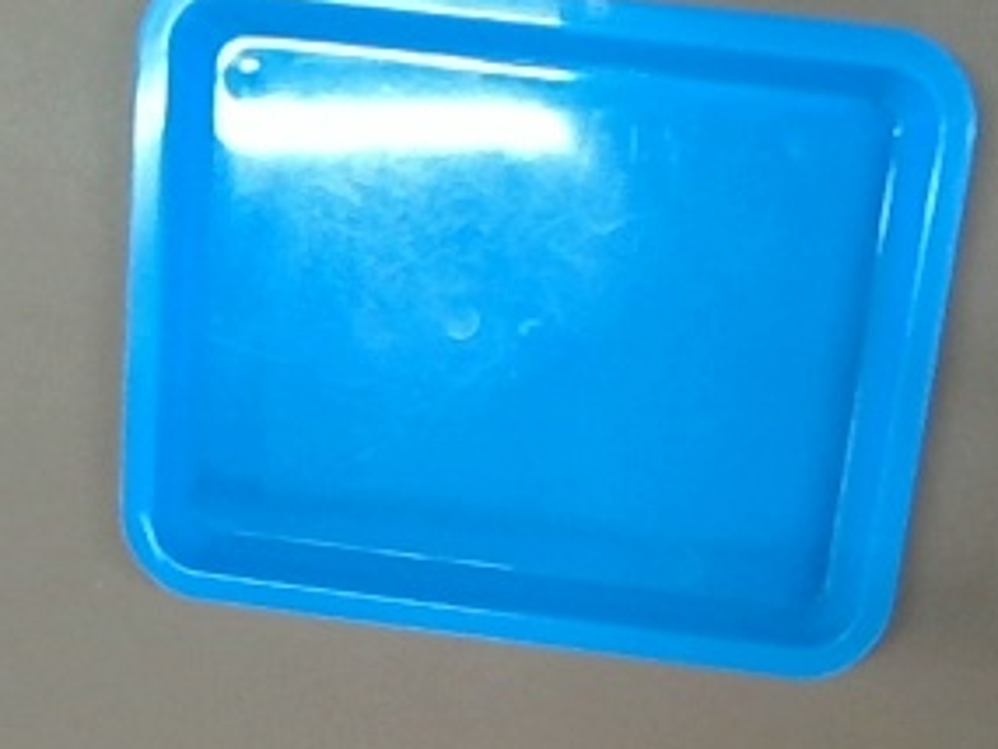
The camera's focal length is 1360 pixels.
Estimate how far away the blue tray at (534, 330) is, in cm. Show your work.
Real span ~ 32.9 cm
Opposite edges: (133, 276), (933, 361)
Apparent span = sqrt((933 - 133)**2 + (361 - 276)**2) = 805 px
Distance = focal length * real span / apparent span = 1360 * 32.9 / 805 = 55.6 cm
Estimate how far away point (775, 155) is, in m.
0.554
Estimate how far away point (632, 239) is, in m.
0.567
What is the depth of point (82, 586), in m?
0.623
